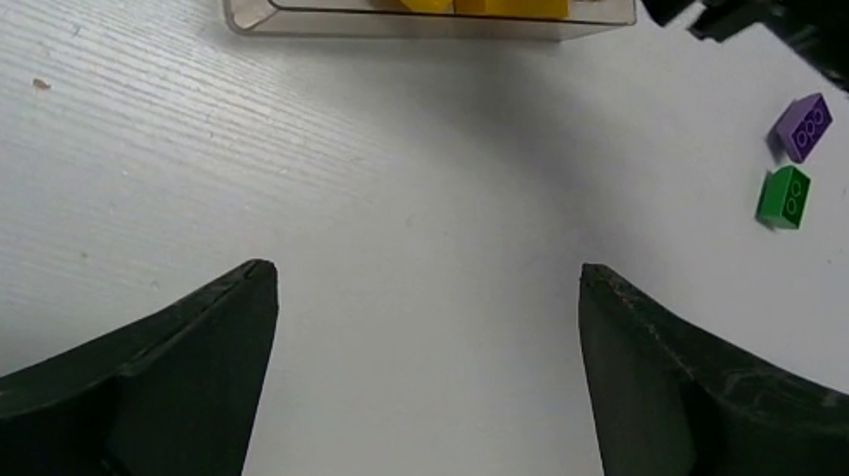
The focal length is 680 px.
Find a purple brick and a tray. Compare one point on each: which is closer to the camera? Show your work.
Purple brick: pixel (803, 123), depth ~ 58.3 cm
Tray: pixel (240, 23), depth ~ 34.4 cm
Comparison: 34.4 < 58.3
Closer: tray
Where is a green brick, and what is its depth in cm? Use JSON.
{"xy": [786, 197], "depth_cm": 57.0}
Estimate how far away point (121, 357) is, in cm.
9.0
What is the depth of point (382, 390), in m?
0.396
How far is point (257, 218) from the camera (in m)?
0.356
